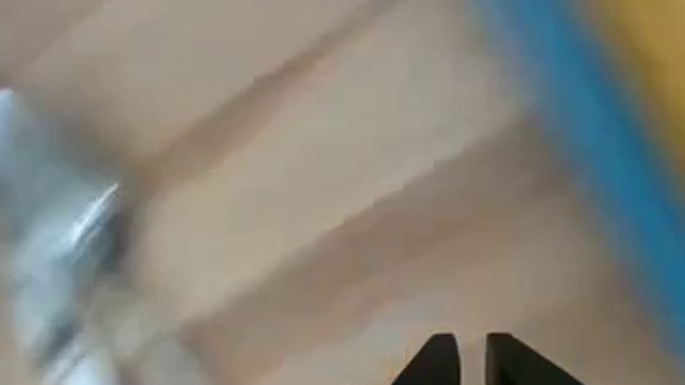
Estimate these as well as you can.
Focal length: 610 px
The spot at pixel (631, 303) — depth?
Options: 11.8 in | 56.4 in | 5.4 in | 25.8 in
5.4 in
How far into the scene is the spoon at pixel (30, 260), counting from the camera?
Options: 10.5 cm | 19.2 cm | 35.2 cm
19.2 cm
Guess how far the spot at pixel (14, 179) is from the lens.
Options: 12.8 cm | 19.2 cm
19.2 cm
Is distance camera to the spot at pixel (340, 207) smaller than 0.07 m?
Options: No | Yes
No
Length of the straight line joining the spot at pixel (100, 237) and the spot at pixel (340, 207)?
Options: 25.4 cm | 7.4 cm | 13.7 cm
7.4 cm
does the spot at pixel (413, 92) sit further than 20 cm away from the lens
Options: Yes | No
No
